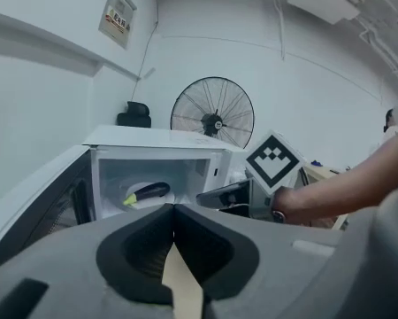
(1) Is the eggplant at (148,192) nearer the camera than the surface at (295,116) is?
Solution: yes
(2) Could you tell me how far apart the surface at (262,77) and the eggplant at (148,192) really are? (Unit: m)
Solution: 1.84 m
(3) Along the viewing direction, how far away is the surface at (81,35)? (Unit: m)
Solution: 0.43 m
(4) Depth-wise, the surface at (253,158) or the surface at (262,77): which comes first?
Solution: the surface at (253,158)
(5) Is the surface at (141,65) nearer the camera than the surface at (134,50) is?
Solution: no
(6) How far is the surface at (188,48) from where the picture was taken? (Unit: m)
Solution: 1.37 m
